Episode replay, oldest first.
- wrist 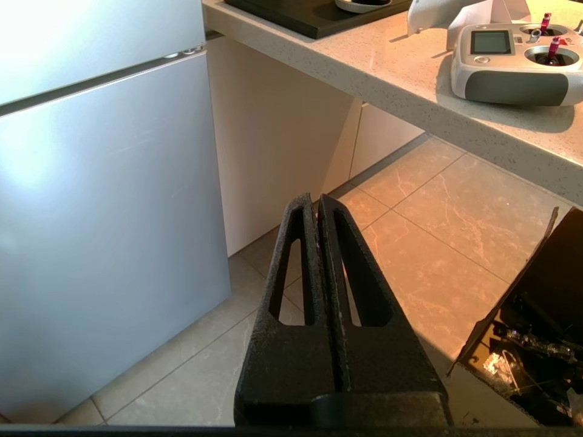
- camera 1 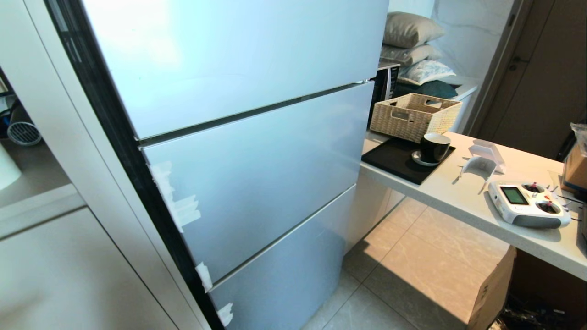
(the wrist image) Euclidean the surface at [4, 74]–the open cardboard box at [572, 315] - 1400 mm
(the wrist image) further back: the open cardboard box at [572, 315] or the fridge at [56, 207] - The open cardboard box
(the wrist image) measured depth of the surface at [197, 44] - 675 mm
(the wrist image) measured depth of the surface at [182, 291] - 1018 mm
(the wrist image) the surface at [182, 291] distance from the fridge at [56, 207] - 440 mm
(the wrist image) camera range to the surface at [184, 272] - 979 mm
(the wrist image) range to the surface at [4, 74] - 501 mm
